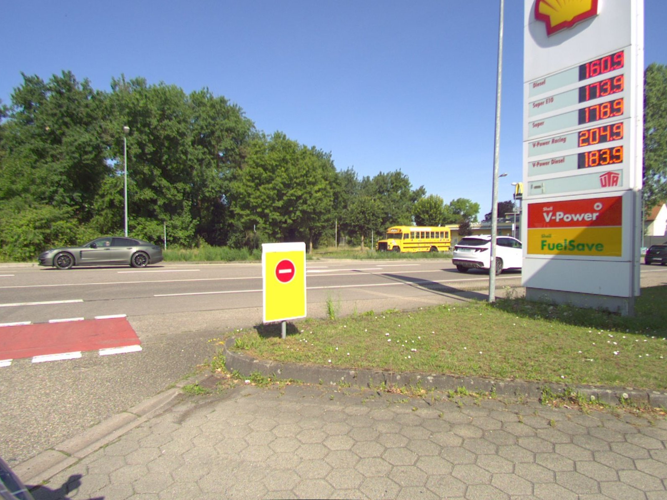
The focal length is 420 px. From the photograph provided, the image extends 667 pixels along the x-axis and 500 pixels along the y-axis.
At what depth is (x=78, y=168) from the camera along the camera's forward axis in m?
30.9

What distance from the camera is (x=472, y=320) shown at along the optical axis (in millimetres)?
7110

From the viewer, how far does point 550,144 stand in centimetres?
852

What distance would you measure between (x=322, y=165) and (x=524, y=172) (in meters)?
34.6

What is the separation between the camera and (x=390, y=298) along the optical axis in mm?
10526

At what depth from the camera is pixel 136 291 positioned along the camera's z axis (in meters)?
10.2

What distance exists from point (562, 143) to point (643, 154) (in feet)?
4.28

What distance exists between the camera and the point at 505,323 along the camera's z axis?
6.97 metres

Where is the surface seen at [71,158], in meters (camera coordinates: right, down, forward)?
(-18.97, -6.42, 29.19)

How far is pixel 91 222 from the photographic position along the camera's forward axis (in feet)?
103

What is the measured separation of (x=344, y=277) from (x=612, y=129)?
369 inches

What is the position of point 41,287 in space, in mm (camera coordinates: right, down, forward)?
(-7607, 949, 10492)

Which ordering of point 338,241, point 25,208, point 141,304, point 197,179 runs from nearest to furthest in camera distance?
point 141,304 < point 25,208 < point 197,179 < point 338,241

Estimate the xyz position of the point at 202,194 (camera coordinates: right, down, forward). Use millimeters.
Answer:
(-11482, -4744, 35922)

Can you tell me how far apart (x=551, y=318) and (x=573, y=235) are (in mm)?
1742

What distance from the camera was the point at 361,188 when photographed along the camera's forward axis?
240ft

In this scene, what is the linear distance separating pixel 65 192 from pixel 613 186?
3534 centimetres

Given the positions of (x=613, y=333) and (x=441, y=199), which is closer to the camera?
(x=613, y=333)

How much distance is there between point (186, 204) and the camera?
35.2m

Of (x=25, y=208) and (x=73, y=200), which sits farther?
(x=73, y=200)

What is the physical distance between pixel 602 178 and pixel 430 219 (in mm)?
38049

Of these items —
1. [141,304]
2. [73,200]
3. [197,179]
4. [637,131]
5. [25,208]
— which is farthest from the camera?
[197,179]
